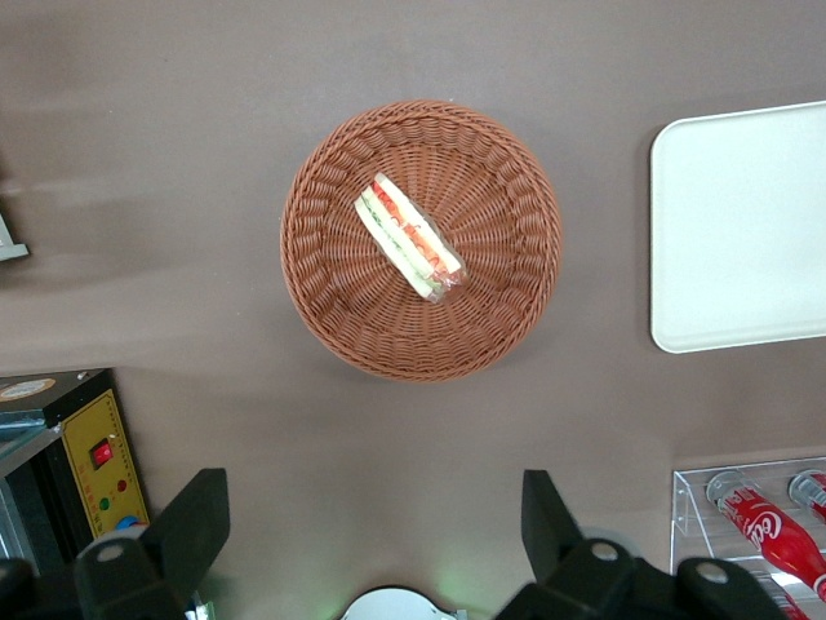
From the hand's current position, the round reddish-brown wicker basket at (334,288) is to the left.
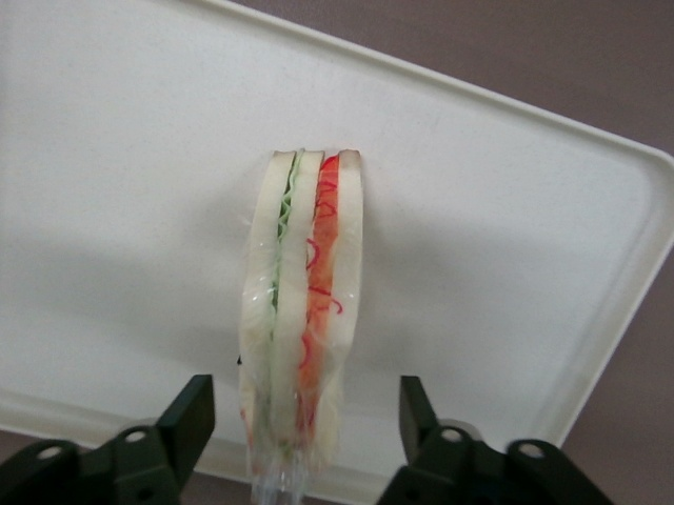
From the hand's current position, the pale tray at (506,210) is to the right.
